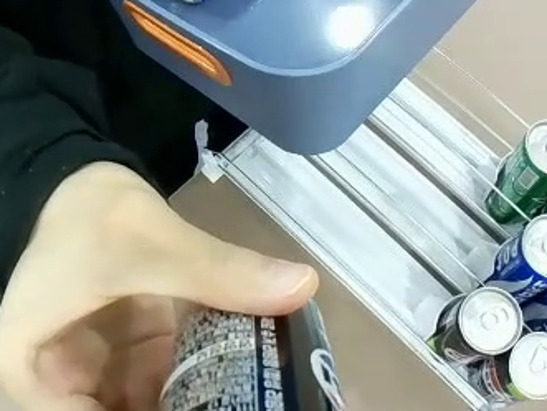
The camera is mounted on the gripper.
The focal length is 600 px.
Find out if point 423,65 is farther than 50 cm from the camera yes
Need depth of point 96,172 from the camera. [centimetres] around 21.0 cm
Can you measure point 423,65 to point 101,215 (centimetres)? around 53.5 cm
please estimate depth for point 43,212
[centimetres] around 20.8 cm
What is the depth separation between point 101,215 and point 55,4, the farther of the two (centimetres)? around 23.9 cm
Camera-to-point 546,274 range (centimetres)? around 42.2 cm
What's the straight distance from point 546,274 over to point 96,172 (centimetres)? around 35.2 cm
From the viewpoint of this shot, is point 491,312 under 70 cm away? yes
